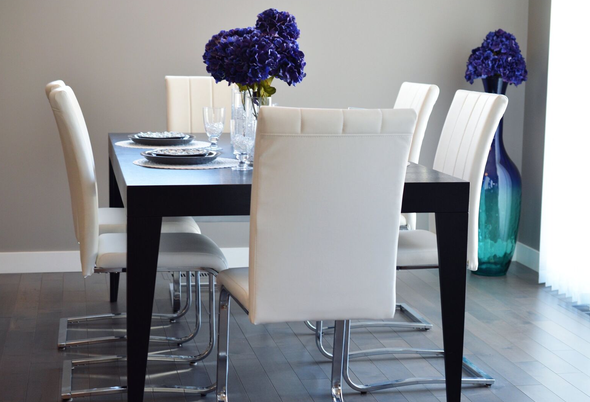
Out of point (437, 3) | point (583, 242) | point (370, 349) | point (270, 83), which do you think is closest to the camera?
point (270, 83)

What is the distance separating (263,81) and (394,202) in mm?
744

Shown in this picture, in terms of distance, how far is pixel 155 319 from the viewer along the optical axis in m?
3.15

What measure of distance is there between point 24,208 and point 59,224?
0.67ft

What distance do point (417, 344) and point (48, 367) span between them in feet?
4.88

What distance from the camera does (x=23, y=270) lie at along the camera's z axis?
3.84 meters

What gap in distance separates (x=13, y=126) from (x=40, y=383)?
179 centimetres

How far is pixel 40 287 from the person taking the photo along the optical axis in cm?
360

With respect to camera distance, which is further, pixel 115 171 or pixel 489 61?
pixel 489 61

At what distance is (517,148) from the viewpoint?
171 inches

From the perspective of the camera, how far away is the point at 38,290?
3.53 m

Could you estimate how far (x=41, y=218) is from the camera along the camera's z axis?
3.84 m

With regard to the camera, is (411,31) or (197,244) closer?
(197,244)

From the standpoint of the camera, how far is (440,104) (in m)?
4.23

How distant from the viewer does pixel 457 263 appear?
2133 mm

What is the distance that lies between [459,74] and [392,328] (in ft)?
6.11

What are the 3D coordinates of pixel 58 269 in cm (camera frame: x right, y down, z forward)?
(-134, 39, 388)

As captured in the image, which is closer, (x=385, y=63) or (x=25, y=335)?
(x=25, y=335)

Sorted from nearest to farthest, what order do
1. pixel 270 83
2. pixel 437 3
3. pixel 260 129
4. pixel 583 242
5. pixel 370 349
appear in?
pixel 260 129 → pixel 270 83 → pixel 370 349 → pixel 583 242 → pixel 437 3

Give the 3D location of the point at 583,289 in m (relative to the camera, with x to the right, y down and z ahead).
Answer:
(1.45, 0.44, 3.44)

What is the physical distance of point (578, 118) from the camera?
3.55 m

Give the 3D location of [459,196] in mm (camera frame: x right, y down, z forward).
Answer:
(502, -13, 2086)

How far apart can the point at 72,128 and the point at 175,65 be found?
172 cm
